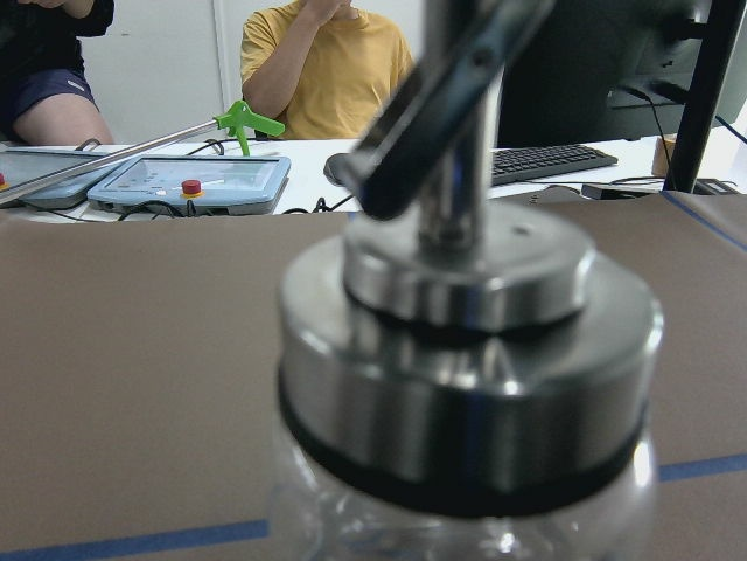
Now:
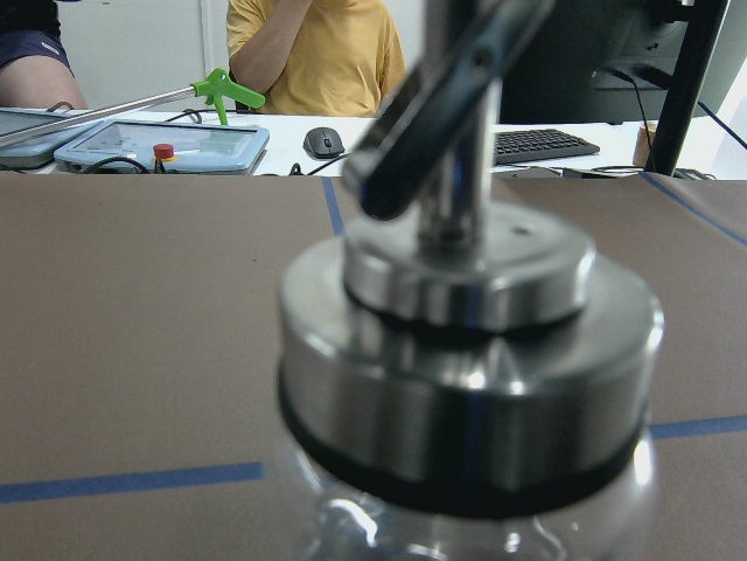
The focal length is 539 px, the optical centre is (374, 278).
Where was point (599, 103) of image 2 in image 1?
[615, 121]
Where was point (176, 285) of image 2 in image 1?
[218, 334]
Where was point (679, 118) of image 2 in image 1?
[699, 129]
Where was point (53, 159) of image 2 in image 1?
[86, 199]
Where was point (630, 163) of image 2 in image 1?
[649, 172]
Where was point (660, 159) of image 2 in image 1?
[679, 175]
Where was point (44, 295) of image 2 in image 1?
[96, 349]
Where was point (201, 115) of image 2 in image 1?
[223, 145]
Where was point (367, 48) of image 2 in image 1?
[380, 68]
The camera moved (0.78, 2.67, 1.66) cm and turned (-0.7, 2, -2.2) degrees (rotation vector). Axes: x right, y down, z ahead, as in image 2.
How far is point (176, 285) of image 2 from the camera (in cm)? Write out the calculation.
Match in image 1: (218, 334)
Lens distortion: small
Corrected for the turn = (218, 334) rotated by (0.7, -2, 2.2) degrees = (196, 321)
Parallax in y = 321 - 285 = 36 px
Pixels from centre = 321 - 278 = 43 px
Depth = (focal length * move down - pixels from centre * move ahead) / parallax = (539 * 2.67 - 43 * 1.66) / 36 = (1439.13 - 71.38) / 36 = 1367.75 / 36 = 38.0 cm
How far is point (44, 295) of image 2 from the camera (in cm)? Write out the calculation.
Match in image 1: (96, 349)
Lens distortion: small
Corrected for the turn = (96, 349) rotated by (0.7, -2, 2.2) degrees = (70, 332)
Parallax in y = 332 - 295 = 37 px
Pixels from centre = 332 - 278 = 54 px
Depth = (focal length * move down - pixels from centre * move ahead) / parallax = (539 * 2.67 - 54 * 1.66) / 37 = (1439.13 - 89.64) / 37 = 1349.49 / 37 = 36.5 cm
